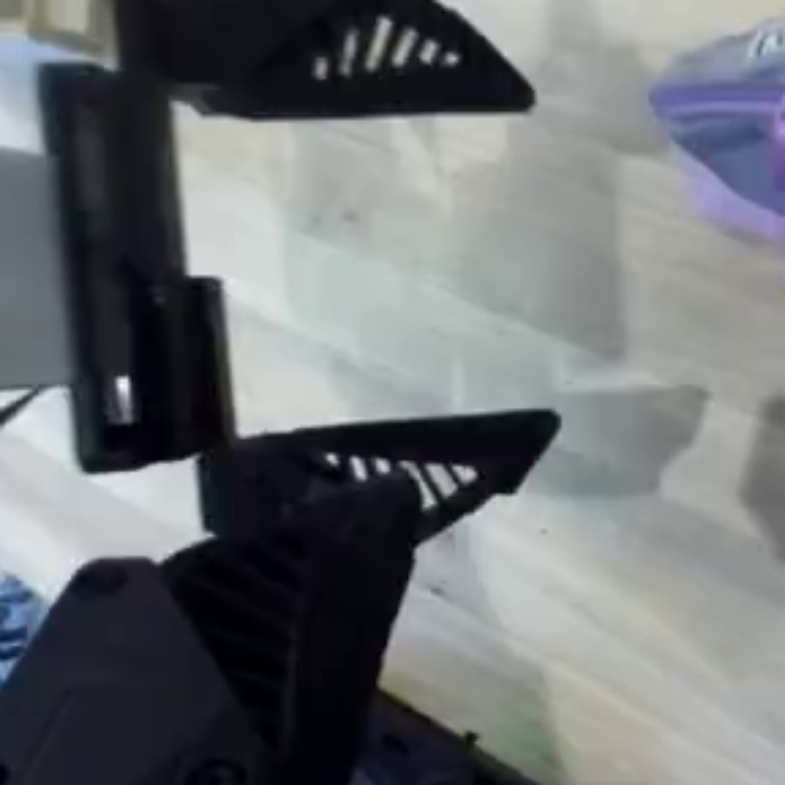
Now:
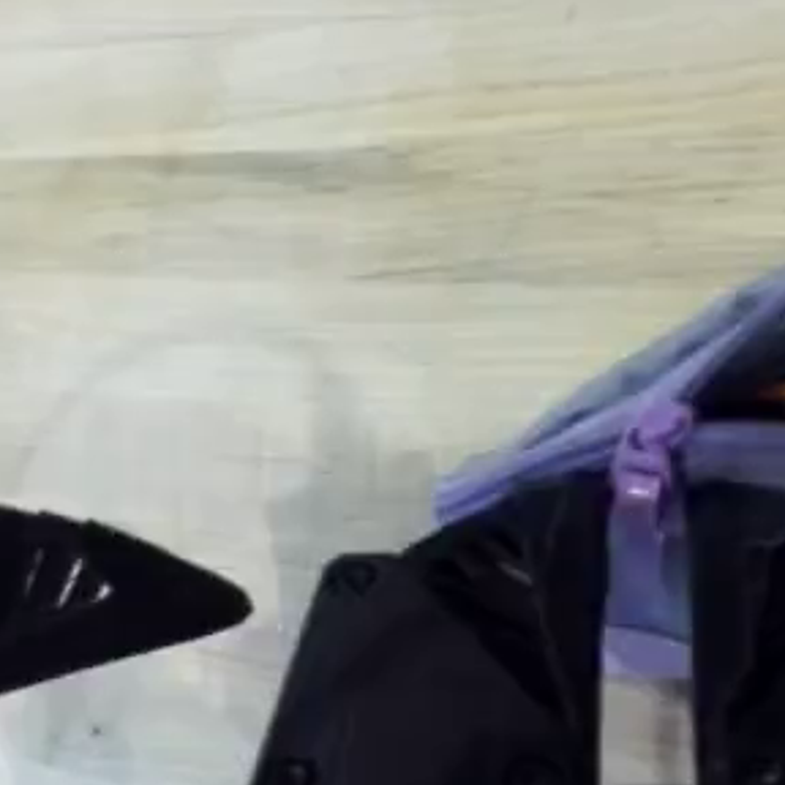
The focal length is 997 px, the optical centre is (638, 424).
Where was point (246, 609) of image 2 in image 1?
[528, 102]
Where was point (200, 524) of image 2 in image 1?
hidden
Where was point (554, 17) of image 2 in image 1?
out of view
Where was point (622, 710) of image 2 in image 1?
[745, 260]
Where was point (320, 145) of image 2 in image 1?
out of view
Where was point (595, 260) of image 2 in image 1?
out of view
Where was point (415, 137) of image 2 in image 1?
out of view
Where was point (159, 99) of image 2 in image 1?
out of view
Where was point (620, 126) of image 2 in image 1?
out of view
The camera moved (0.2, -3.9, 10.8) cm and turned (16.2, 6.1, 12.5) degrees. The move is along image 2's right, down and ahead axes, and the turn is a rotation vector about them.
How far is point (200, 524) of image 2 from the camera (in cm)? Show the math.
Same point in image 1: hidden, so can't triangulate
Estimated depth ≈ 35.3 cm
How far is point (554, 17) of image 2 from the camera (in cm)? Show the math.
Same point in image 1: out of view, so can't triangulate
Estimated depth ≈ 32.3 cm
